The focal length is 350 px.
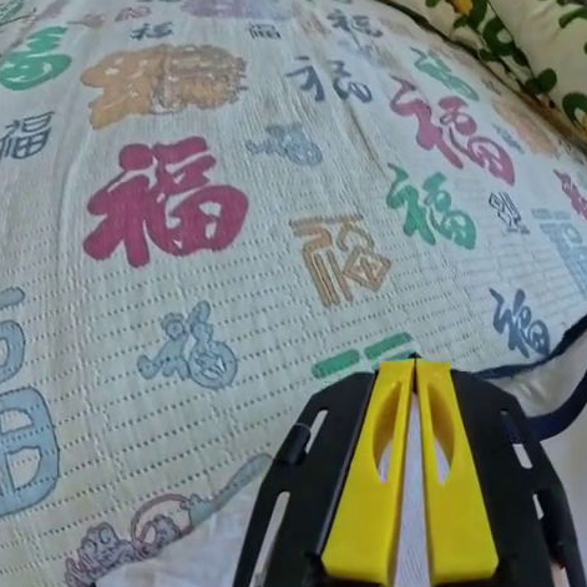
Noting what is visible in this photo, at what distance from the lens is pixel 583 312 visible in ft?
1.20

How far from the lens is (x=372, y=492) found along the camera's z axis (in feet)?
0.22

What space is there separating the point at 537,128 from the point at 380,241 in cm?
70.4

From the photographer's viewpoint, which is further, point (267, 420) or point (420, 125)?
point (420, 125)

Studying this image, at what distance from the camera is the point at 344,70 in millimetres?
479

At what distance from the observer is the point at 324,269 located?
0.970 ft

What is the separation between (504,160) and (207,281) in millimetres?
509

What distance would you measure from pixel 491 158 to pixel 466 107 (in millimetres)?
153

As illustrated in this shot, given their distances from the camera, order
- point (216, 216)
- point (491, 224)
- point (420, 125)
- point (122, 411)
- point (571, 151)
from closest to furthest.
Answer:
point (122, 411) → point (216, 216) → point (491, 224) → point (420, 125) → point (571, 151)

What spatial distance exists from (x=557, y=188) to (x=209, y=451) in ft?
2.33

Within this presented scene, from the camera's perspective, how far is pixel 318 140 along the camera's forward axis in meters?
0.38

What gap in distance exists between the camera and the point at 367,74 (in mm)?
492

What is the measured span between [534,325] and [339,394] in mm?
333

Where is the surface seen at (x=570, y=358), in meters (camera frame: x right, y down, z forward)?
(0.313, 0.067, 0.308)

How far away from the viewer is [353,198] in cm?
34.3

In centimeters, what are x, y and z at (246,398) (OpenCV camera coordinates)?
(-3.4, 6.8, 23.3)

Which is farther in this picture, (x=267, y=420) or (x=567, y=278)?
(x=567, y=278)

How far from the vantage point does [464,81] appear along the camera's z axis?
63.2cm

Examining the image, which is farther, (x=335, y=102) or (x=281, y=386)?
(x=335, y=102)

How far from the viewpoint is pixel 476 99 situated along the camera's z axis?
1.978 ft

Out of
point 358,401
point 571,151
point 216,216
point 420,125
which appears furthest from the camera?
point 571,151

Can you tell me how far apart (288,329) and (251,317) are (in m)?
0.03

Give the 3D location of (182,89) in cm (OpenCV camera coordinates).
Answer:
(-14.4, -23.5, 38.1)
